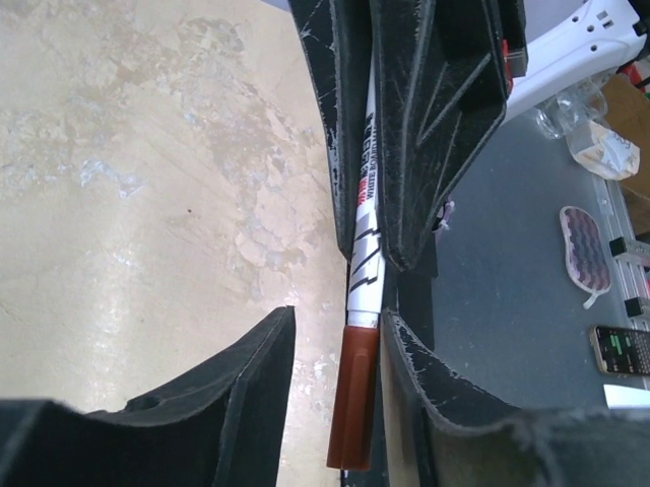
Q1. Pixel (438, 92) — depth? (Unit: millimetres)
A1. about 140 millimetres

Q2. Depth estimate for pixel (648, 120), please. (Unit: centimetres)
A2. about 121.5 centimetres

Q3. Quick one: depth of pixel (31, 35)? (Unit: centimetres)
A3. about 48.5 centimetres

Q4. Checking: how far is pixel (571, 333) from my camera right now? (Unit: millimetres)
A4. about 618 millimetres

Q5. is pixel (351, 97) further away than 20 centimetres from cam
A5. no

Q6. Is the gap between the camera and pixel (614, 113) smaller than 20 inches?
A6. no

